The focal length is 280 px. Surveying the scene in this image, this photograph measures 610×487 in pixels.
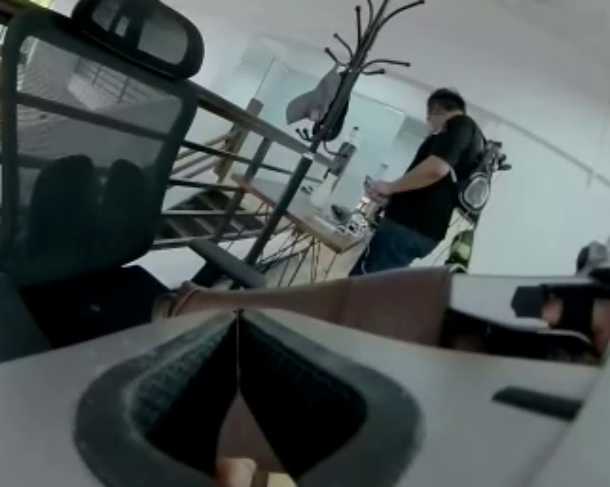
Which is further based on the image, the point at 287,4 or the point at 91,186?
the point at 287,4

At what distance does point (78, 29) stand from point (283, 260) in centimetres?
229.9

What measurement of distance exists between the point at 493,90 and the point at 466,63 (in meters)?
0.370

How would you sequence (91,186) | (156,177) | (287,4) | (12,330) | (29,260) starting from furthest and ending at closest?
(287,4) > (156,177) > (91,186) > (29,260) > (12,330)

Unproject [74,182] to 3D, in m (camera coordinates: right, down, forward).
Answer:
(-0.450, -0.098, 0.440)

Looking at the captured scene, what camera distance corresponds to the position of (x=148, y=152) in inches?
23.58

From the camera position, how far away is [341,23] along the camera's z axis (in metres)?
2.754

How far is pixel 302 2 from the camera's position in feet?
9.166

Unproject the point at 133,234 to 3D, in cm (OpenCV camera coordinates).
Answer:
(-43.2, -0.7, 65.3)

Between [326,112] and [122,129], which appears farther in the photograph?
[326,112]

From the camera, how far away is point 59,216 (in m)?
0.433

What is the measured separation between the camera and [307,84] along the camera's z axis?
3.471 meters

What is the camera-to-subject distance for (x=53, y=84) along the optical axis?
12.44 inches

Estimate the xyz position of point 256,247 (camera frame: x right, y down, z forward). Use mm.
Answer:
(-192, 19, 1165)

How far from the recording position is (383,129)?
3752 mm

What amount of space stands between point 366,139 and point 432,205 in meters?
2.756

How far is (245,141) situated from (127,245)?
3.013m

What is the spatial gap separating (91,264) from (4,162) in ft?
1.065

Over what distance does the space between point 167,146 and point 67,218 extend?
31.7 centimetres

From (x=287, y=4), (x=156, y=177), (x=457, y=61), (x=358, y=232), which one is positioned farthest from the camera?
(x=287, y=4)

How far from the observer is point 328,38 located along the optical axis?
2.873 meters

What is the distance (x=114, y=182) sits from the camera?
1.757 feet

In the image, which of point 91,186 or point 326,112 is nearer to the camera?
point 91,186
